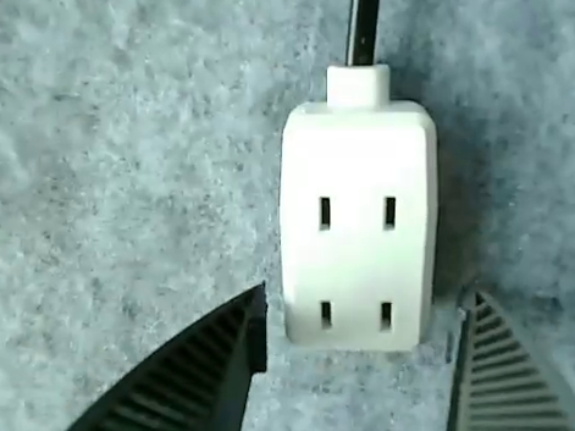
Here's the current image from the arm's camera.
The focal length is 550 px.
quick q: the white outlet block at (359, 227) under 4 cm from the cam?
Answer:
no
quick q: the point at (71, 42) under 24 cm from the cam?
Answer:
yes
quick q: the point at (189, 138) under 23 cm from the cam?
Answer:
yes
